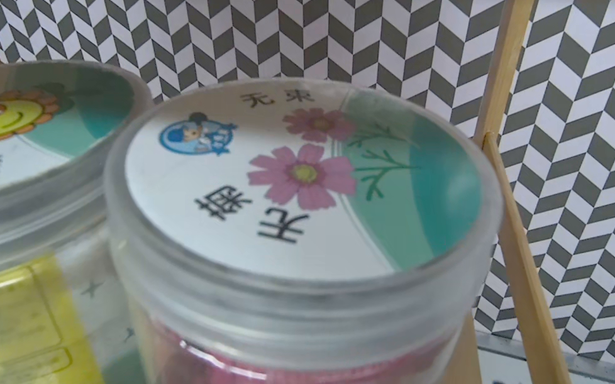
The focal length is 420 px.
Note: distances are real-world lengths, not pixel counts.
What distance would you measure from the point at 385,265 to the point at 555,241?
44.1cm

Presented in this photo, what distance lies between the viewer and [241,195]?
8.5 cm

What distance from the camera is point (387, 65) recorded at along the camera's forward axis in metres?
0.39

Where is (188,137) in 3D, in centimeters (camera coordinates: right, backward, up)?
(-2.9, -10.1, 1.2)

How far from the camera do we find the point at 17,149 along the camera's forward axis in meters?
0.10

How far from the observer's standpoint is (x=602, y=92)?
35.5cm

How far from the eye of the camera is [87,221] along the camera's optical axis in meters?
0.10

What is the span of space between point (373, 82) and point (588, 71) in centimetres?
17.6

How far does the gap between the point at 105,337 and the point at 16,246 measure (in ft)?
0.12

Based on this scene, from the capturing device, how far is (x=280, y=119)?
0.11 m

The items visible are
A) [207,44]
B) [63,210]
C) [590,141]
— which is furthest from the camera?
[207,44]

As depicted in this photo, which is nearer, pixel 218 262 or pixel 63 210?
pixel 218 262

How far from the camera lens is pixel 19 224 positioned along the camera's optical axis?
89mm

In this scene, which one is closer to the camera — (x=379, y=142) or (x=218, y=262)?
(x=218, y=262)

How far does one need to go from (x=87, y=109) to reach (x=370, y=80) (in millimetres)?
327

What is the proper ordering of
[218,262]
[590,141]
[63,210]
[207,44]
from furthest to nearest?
[207,44] > [590,141] > [63,210] > [218,262]

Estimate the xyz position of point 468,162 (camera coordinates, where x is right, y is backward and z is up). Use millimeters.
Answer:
(39, -102, 7)

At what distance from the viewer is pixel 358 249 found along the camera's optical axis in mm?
78

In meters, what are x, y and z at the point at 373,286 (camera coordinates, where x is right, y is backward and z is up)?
(0.011, -0.073, -0.015)

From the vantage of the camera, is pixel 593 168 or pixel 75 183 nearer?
pixel 75 183

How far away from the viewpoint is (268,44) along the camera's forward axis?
0.41 metres

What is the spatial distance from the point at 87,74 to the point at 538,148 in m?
0.39

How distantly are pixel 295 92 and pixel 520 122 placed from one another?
0.33 metres
